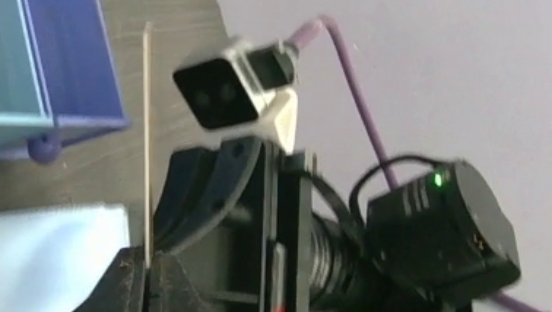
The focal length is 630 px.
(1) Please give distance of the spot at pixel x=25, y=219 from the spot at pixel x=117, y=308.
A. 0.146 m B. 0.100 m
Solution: A.
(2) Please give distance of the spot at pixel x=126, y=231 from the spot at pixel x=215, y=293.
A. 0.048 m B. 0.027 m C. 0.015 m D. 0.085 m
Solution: A.
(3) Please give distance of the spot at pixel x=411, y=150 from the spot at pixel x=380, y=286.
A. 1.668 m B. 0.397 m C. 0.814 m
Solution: B.
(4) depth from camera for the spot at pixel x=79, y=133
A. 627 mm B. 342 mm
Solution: B.
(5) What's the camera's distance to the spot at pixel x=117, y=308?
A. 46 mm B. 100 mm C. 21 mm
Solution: B.
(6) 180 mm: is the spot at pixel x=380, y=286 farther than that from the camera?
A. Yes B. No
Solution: A.
